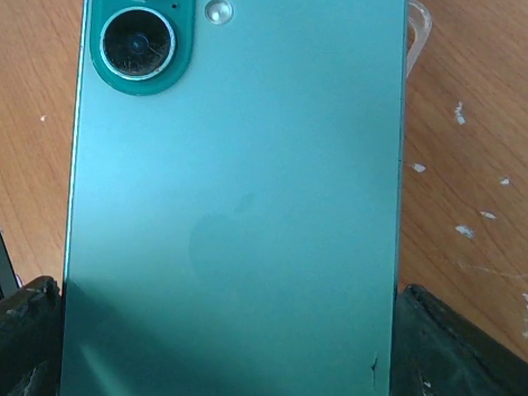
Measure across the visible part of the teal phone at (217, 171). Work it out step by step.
Actual size ~ 6.8 cm
Edges: (73, 164), (399, 180)
Apparent size = sqrt((399 - 73)**2 + (180 - 164)**2) = 326 px
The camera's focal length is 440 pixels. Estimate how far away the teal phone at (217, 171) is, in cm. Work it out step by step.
Depth = focal length * actual size / apparent size = 440 * 6.8 / 326 = 9.2 cm
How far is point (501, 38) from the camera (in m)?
0.20
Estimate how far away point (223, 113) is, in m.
0.09
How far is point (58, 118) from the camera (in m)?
0.23
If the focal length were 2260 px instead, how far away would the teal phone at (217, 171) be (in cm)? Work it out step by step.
Depth = focal length * actual size / apparent size = 2260 * 6.8 / 326 = 47.1 cm
